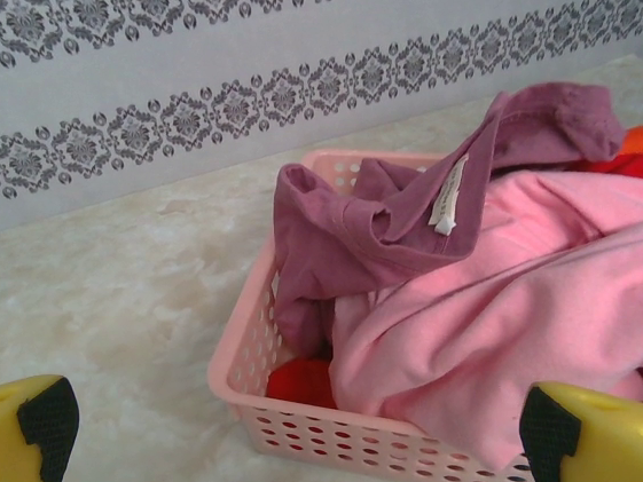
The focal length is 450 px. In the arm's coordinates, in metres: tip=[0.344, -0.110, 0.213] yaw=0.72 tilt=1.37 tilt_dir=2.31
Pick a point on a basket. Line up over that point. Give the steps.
Basket: at (336, 431)
Spot straight below the gripper: below the picture
Gap right in the picture ≈ 0.008 m
Gap up in the picture ≈ 0.070 m
Picture right, in the arm's axes = (cos(yaw), sin(yaw)) = (cos(0.72), sin(0.72)) = (0.752, 0.659)
Picture up, in the arm's axes = (-sin(yaw), cos(yaw)) = (-0.659, 0.752)
Move = gap right × picture right + gap up × picture up = 0.008 × (0.752, 0.659) + 0.070 × (-0.659, 0.752) = (-0.040, 0.058) m
Goal = tip + move = (0.344, -0.110) + (-0.040, 0.058) = (0.304, -0.052) m
Length of the move = √((-0.040)² + 0.058²) = 0.070 m
Lined up before the move (within 0.02 m)? 0.070 ≥ 0.02, so no
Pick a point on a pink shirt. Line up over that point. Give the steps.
Pink shirt: at (507, 324)
Spot straight below the gripper: below the picture
Gap right in the picture ≈ 0.080 m
Gap up in the picture ≈ 0.070 m
Picture right, in the arm's axes = (cos(yaw), sin(yaw)) = (cos(0.72), sin(0.72)) = (0.752, 0.659)
Picture up, in the arm's axes = (-sin(yaw), cos(yaw)) = (-0.659, 0.752)
Move = gap right × picture right + gap up × picture up = 0.080 × (0.752, 0.659) + 0.070 × (-0.659, 0.752) = (0.014, 0.105) m
Goal = tip + move = (0.344, -0.110) + (0.014, 0.105) = (0.358, -0.005) m
Length of the move = √(0.014² + 0.105²) = 0.106 m
Lined up before the move (within 0.02 m)? 0.106 ≥ 0.02, so no
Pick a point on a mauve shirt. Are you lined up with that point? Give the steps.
Mauve shirt: at (370, 222)
Spot straight below the gripper: below the picture
Gap right in the picture ≈ 0.031 m
Gap up in the picture ≈ 0.118 m
Picture right, in the arm's axes = (cos(yaw), sin(yaw)) = (cos(0.72), sin(0.72)) = (0.752, 0.659)
Picture up, in the arm's axes = (-sin(yaw), cos(yaw)) = (-0.659, 0.752)
Move = gap right × picture right + gap up × picture up = 0.031 × (0.752, 0.659) + 0.118 × (-0.659, 0.752) = (-0.054, 0.109) m
Goal = tip + move = (0.344, -0.110) + (-0.054, 0.109) = (0.290, -0.001) m
Length of the move = √((-0.054)² + 0.109²) = 0.122 m
Lined up (within 0.02 m)? 0.122 ≥ 0.02, so no
